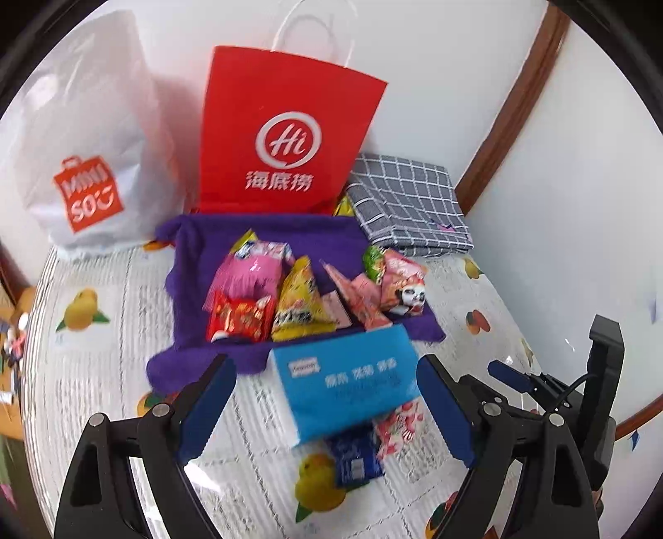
Is it more than 30 centimetres from the camera to the surface at (313, 206)? Yes or no?
yes

I'd like the distance from the camera to the purple cloth tray at (191, 290). Don't use digits.
twenty-seven centimetres

From the camera, how far is the red paper bag at (286, 137)? Don't use digits.
twenty-eight centimetres

How far away does the panda at (408, 294) sit from the point where this was shot? Don't use digits.
thirty-one centimetres

From the camera, how far is the pink-and-white packet at (398, 427)? Don't use digits.
twenty-two centimetres

What depth would a depth sensor at the camera report for the dark blue packet at (356, 456)? Don't use digits.
twenty-one centimetres

In three-dimensional space, how far apart are the panda at (408, 294) and the pink-and-white packet at (398, 427)? Don't use digits.
sixteen centimetres

The folded grey checked cloth at (406, 203) from the dark blue packet at (356, 456), distance? Don't use digits.
forty-five centimetres

